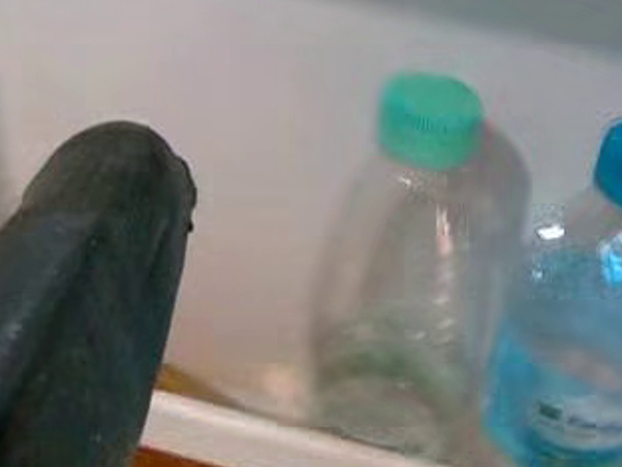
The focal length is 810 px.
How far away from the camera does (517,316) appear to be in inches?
9.08

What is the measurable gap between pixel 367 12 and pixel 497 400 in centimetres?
12.6

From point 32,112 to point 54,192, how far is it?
9.99 inches

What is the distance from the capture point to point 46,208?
3.05 inches

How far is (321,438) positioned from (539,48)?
0.136 m

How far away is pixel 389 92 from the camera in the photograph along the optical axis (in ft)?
0.783

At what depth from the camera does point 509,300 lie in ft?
0.771

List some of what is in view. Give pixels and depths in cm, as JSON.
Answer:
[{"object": "green cap", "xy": [431, 122], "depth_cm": 23.0}]

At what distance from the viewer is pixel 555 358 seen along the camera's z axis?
0.222 m

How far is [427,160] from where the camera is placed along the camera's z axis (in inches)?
9.35

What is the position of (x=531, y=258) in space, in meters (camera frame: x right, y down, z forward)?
(0.062, 0.007, 0.224)

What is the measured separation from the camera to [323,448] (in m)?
0.253

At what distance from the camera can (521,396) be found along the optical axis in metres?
0.235

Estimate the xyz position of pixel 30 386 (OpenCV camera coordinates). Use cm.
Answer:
(-2.0, 1.1, 6.4)
